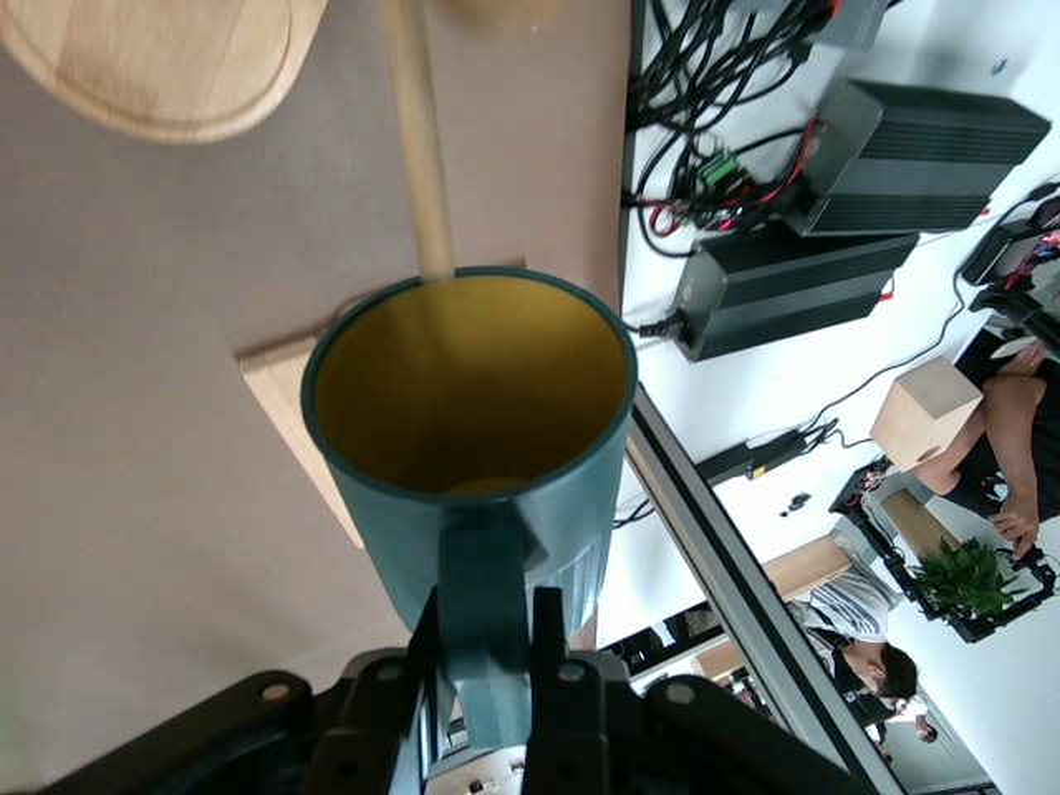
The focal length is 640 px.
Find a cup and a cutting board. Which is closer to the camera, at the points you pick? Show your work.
Cup: pixel (469, 398), depth ≈ 21.3 cm
Cutting board: pixel (159, 70), depth ≈ 32.0 cm
Comparison: 21.3 < 32.0
Answer: cup
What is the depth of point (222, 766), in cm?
9.6
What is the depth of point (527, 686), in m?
0.136
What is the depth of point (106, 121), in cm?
32.7
